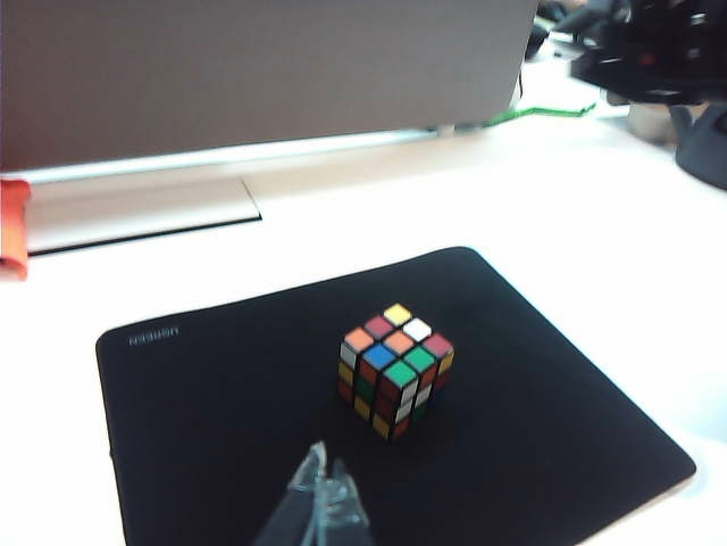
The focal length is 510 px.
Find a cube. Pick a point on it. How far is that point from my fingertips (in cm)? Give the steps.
Where the fingertips would meet: pixel (322, 481), depth ≈ 9.5 cm
Cube: pixel (394, 364), depth ≈ 33.6 cm
Forward = object depth - fingertip depth = 33.6 - 9.5 = 24.1 cm
Right of the fingertips ≈ 2.3 cm
Down from the fingertips ≈ 2.1 cm
Distance = √(forward² + right² + down²) = √(24.1² + 2.3² + 2.1²) = 24.3 cm
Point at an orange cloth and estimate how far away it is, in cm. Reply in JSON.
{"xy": [14, 190], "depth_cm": 51.5}
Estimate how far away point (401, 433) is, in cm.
36.1
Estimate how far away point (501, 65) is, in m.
0.719
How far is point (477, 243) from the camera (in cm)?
56.0
